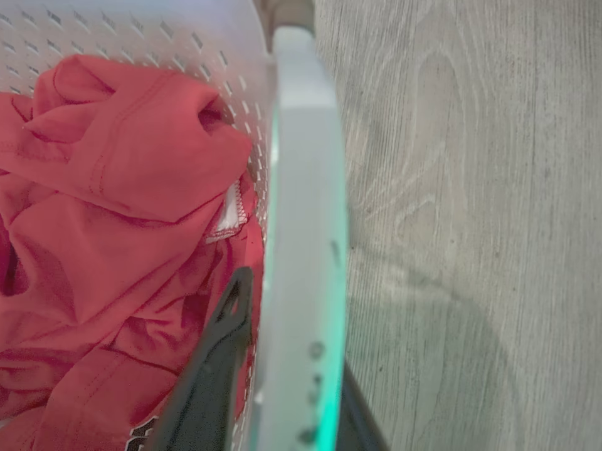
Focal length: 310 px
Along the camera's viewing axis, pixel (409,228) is 22 centimetres out.
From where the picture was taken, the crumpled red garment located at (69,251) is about 13 centimetres away.
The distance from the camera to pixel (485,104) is 23 centimetres.
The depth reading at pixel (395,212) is 22 centimetres.
